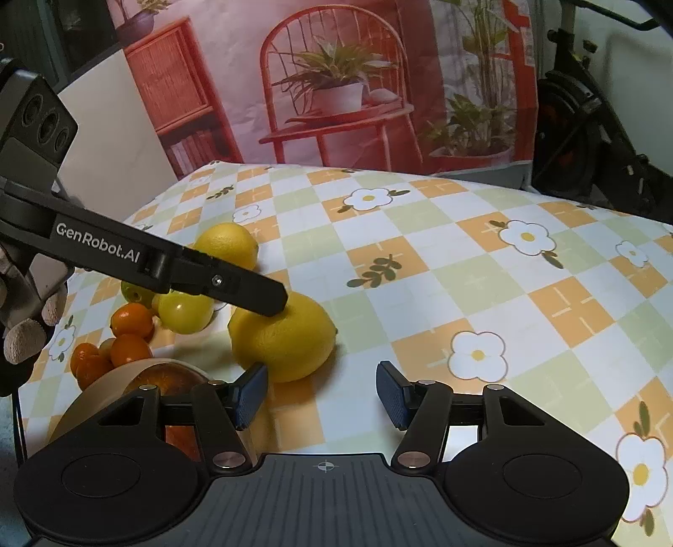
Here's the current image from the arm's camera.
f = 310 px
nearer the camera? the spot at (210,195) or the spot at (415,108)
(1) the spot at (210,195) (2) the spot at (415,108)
1
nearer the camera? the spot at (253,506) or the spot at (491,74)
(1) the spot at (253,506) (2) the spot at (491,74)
1
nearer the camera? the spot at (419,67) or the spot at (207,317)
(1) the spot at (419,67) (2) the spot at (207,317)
2
